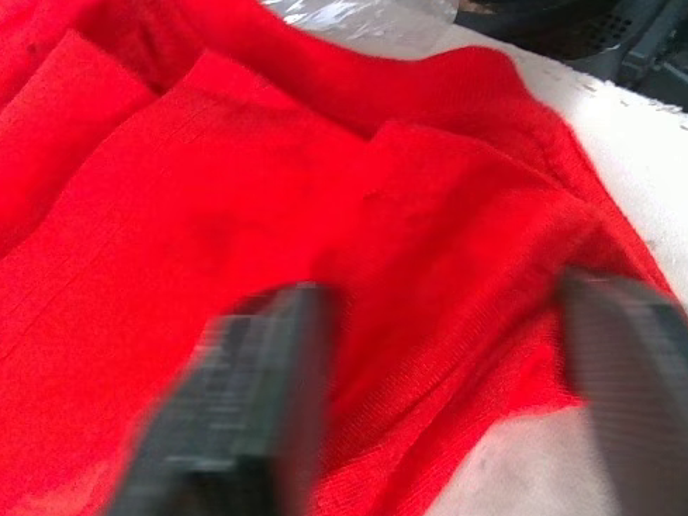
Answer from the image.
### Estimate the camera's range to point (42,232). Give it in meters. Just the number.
0.113

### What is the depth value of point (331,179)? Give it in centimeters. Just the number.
10.6

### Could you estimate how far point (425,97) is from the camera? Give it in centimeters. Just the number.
11.5

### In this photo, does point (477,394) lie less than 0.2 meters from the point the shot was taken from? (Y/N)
Y

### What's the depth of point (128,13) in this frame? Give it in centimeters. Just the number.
14.2

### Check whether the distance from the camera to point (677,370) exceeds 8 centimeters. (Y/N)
N

